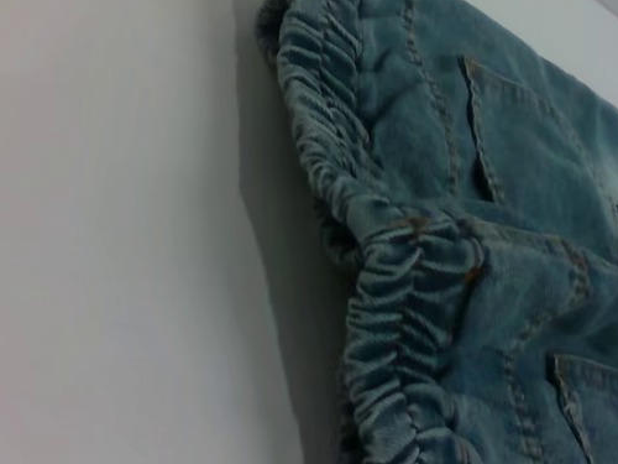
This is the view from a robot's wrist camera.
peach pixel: Not in view
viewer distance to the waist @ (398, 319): 223 millimeters
